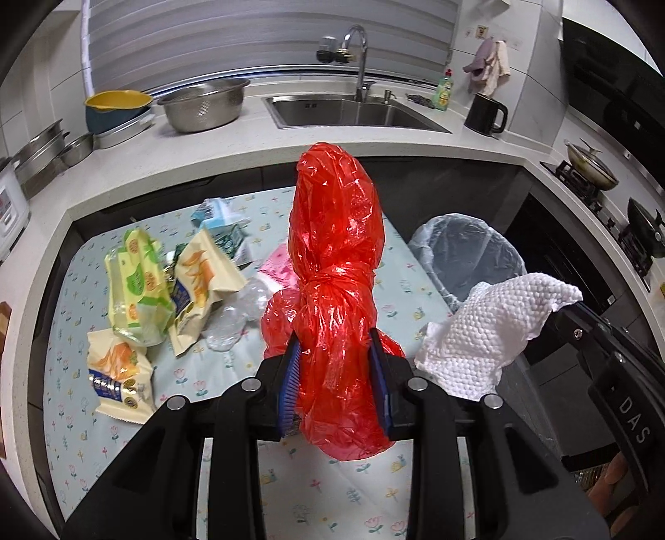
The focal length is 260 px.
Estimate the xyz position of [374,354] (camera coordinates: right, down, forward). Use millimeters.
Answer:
(16, 34, 97)

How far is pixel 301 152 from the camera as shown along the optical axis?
508 millimetres

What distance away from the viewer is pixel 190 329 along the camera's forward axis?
26.3 cm

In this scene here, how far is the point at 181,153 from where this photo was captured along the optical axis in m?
0.459

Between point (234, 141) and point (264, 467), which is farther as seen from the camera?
point (234, 141)

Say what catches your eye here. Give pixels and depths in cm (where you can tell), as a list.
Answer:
- knotted red plastic bag (336, 266): 12.1 cm
- crumpled clear bottle (232, 311)
- small blue carton (220, 224): 34.7 cm
- table (83, 415)

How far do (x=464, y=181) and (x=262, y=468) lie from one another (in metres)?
0.942

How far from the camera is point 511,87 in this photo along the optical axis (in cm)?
67.7

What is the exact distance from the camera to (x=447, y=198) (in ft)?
2.687

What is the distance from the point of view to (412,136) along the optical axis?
61.2 cm

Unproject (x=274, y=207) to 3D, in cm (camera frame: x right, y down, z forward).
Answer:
(-10.8, -11.4, 45.3)

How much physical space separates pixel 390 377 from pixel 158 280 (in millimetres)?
259

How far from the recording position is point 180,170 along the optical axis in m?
0.429

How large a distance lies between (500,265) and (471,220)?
12.4 centimetres

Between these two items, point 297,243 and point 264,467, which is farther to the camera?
point 264,467

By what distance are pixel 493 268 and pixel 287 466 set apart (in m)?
0.542

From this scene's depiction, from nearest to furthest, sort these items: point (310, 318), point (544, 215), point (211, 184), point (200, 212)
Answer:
point (310, 318) → point (200, 212) → point (211, 184) → point (544, 215)

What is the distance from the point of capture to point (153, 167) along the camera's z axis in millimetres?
421
